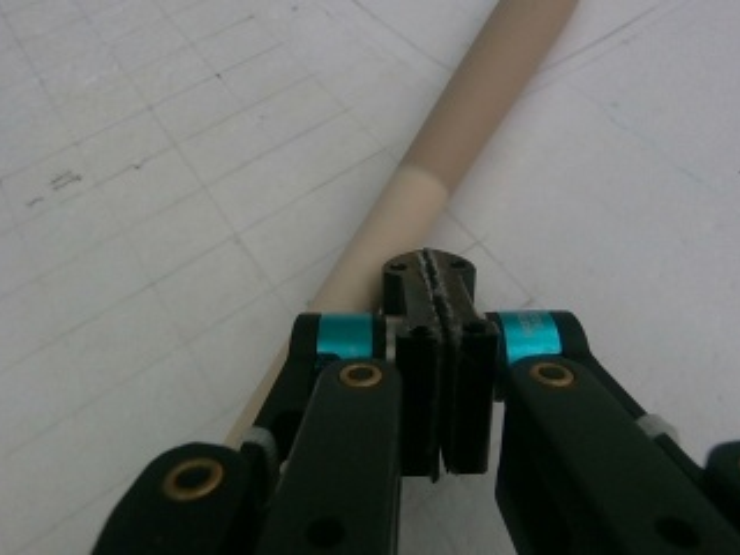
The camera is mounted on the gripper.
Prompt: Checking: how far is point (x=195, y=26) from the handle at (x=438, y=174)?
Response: About 119 millimetres apart.

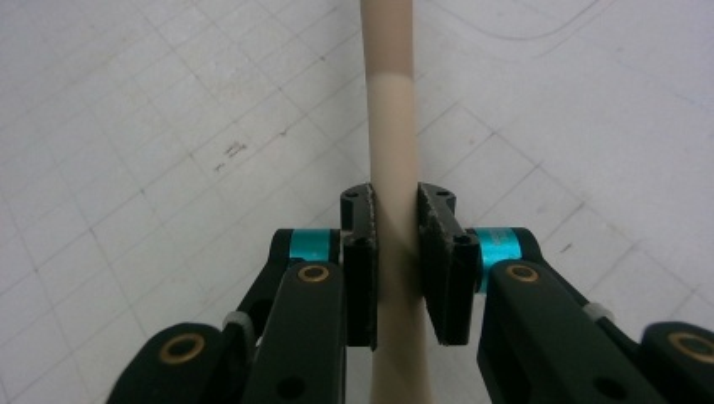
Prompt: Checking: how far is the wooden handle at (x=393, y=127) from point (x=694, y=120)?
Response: About 115 millimetres apart.

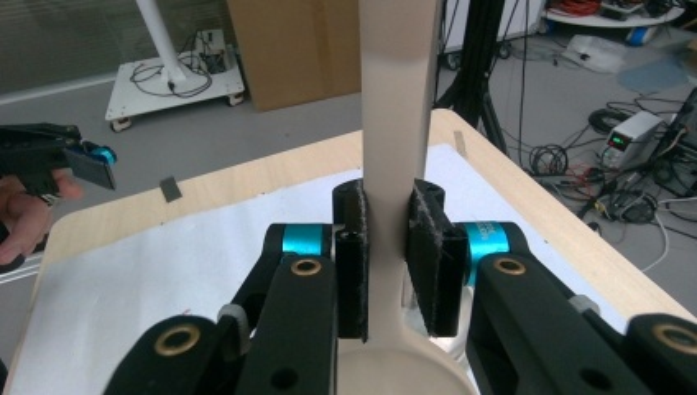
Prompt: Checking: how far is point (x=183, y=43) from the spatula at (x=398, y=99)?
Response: About 2423 millimetres apart.

